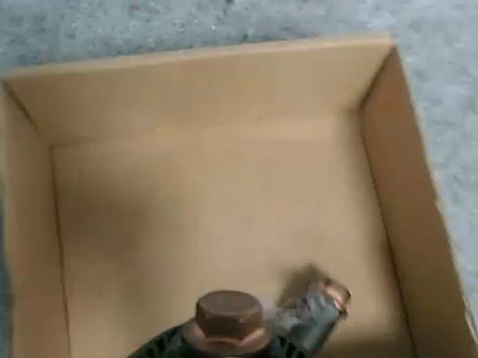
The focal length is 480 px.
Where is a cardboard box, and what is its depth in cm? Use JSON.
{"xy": [167, 177], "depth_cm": 23.3}
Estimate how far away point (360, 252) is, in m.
0.23
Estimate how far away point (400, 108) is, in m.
0.21
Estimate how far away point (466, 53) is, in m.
0.27
